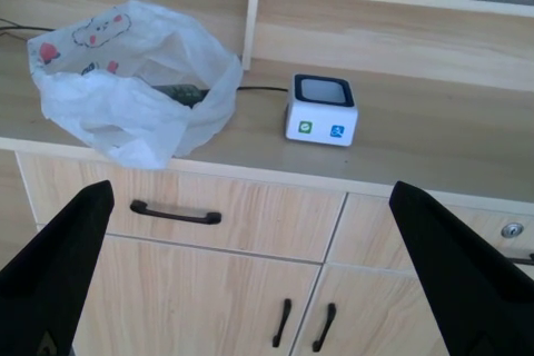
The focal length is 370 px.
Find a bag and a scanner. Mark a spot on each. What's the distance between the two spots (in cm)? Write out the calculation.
Bag: at (134, 82), depth: about 41.6 cm
Scanner: at (324, 108), depth: about 49.4 cm
Offset across the image: about 23.5 cm
Depth offset = 49.4 - 41.6 = 7.8 cm
Distance = sqrt(offset across the image^2 + depth offset^2) = sqrt(23.5^2 + 7.8^2) = 24.8 cm
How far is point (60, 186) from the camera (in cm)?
50.4
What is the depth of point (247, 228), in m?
0.516
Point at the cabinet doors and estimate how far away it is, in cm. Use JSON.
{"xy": [300, 323], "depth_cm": 63.0}
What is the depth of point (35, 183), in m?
0.505
